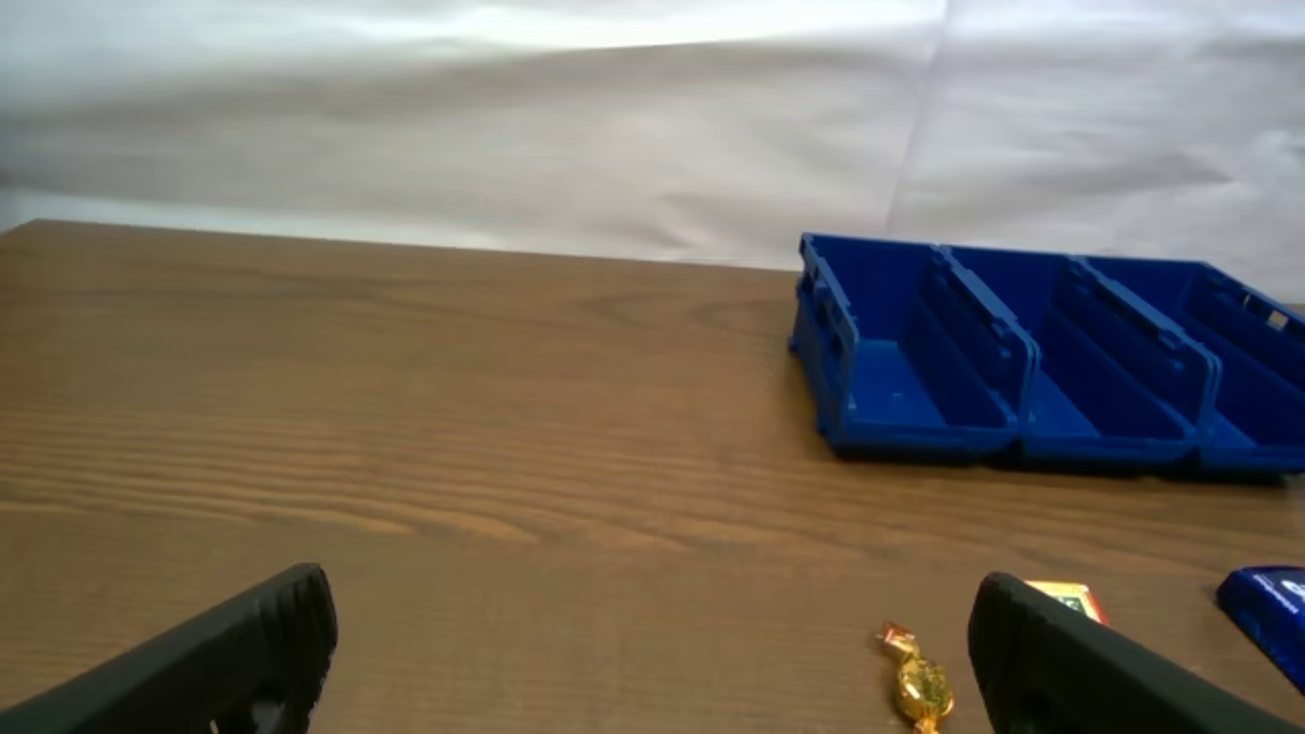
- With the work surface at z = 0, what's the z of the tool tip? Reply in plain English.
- The tips are 16.5cm up.
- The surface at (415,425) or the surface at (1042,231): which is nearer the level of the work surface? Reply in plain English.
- The surface at (415,425) is lower.
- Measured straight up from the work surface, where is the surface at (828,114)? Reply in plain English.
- Its height is 14.0cm.
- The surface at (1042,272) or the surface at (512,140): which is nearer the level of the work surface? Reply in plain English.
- The surface at (1042,272) is lower.
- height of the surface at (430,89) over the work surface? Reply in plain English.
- Its height is 13.8cm.
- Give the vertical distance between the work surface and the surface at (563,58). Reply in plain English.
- It's 16.8cm up.
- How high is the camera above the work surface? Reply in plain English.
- The camera is at 24.7cm.
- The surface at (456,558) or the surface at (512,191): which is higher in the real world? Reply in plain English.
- It's the surface at (512,191).
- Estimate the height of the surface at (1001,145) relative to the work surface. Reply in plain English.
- It's 12.6cm up.
